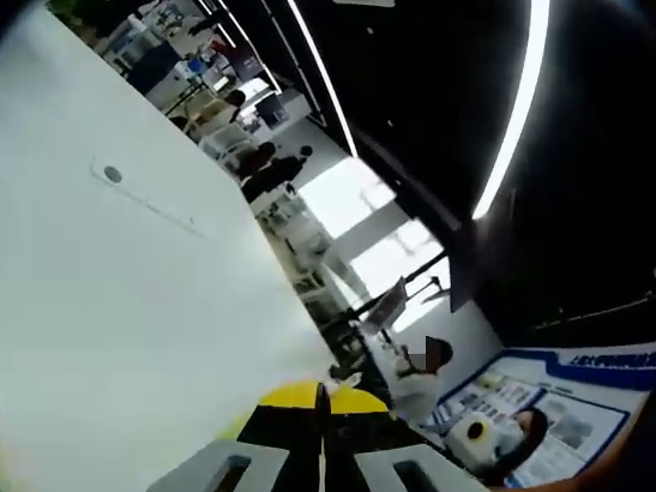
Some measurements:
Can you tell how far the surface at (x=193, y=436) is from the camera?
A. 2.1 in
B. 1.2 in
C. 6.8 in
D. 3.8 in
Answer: C. 6.8 in
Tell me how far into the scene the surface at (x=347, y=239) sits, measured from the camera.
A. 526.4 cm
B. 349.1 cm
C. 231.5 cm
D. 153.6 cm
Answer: A. 526.4 cm
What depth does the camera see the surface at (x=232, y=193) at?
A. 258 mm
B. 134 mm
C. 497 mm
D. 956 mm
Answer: D. 956 mm
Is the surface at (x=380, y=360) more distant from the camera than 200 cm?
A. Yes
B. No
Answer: B. No
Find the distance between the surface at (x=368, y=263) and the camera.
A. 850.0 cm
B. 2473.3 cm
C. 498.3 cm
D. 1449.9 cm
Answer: C. 498.3 cm
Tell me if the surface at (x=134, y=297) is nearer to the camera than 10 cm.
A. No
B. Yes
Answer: A. No
